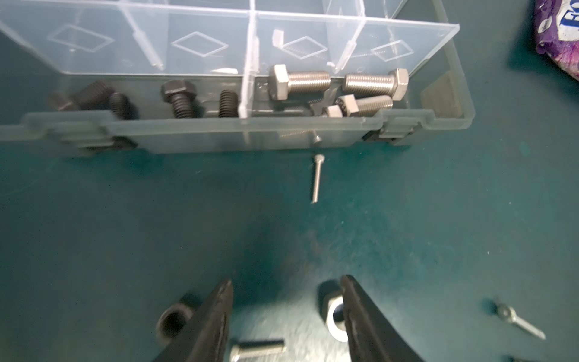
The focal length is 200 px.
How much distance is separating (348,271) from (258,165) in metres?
0.101

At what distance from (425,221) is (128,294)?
224 millimetres

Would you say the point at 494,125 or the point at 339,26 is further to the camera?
the point at 494,125

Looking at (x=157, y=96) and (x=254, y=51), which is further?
(x=157, y=96)

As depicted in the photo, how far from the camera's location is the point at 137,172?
148 mm

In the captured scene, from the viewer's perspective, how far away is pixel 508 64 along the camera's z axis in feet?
0.732

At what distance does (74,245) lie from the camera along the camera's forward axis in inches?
5.25

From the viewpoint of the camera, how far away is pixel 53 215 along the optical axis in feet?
0.445

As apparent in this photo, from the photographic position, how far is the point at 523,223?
18.1 cm

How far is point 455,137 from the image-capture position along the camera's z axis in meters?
0.192

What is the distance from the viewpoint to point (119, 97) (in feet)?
0.481

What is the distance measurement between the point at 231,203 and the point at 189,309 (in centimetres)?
6.6

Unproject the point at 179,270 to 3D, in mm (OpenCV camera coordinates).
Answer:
(-72, 60, 138)

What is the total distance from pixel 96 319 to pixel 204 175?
0.104m

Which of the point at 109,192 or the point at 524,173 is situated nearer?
the point at 109,192

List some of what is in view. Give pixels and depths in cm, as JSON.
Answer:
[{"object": "black nut", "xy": [172, 322], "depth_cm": 12.4}, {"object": "silver bolt", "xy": [257, 348], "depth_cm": 13.2}, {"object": "silver nut", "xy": [330, 311], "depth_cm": 13.6}]

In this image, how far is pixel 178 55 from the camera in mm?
146

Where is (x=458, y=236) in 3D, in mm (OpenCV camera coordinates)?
(145, 47, 170)
